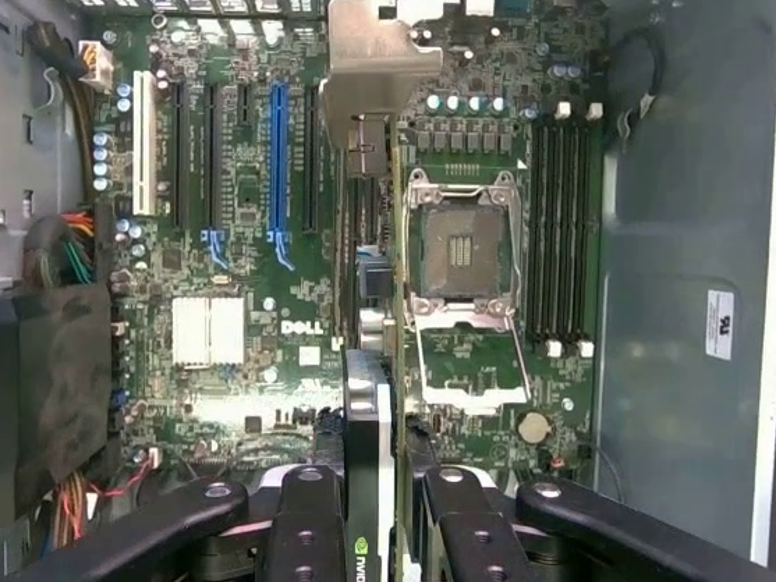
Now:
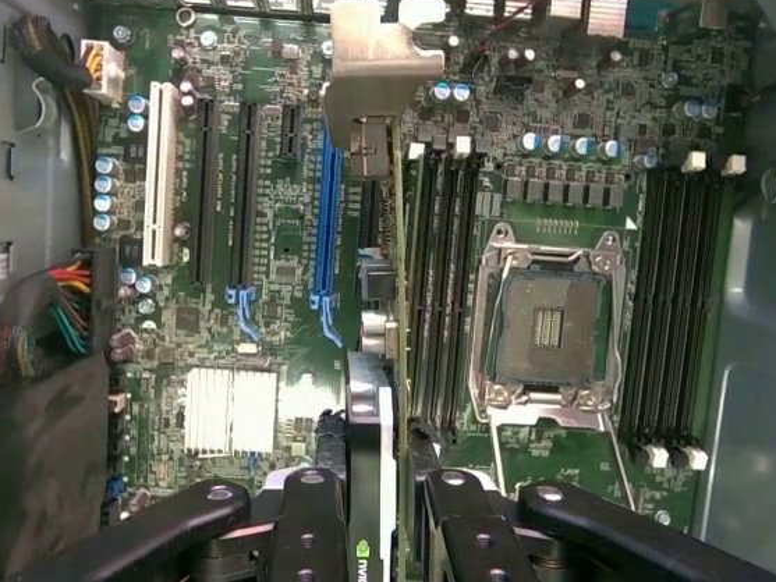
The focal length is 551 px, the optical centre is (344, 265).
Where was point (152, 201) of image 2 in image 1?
[139, 164]
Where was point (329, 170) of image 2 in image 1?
[276, 134]
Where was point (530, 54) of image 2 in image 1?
[427, 34]
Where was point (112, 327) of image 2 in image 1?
[111, 265]
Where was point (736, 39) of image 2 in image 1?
[593, 15]
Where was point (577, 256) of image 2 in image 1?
[479, 192]
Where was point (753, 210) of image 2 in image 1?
[617, 148]
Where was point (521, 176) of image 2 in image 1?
[429, 130]
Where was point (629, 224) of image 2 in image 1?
[520, 165]
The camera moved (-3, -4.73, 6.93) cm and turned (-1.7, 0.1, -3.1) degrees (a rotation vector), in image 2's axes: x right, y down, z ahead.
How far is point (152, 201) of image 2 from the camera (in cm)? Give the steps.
Match in image 1: (139, 164)
Lens distortion: small
Corrected for the turn = (139, 164) rotated by (1.7, -0.1, 3.1) degrees = (143, 136)
Shift in y = 136 - 201 = -65 px
Pixels from centre = 136 - 265 = -129 px
Depth = (focal length × move down - pixels from centre × move ahead) / shift = (551 × (-4.73) - (-129) × 6.93) / (-65) = (-2606.23 - (-893.97)) / (-65) = -1712.26 / (-65) = 26.3 cm
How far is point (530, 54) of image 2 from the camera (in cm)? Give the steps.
Match in image 1: (427, 34)
Lens distortion: small
Corrected for the turn = (427, 34) rotated by (1.7, -0.1, 3.1) degrees = (440, 20)
Shift in x = 440 - 530 = -90 px
Pixels from centre = 440 - 344 = 96 px
Depth = (focal length × move right - pixels from centre × move ahead) / shift = (551 × (-3) - 96 × 6.93) / (-90) = (-1653 - 665.28) / (-90) = -2318.28 / (-90) = 25.8 cm
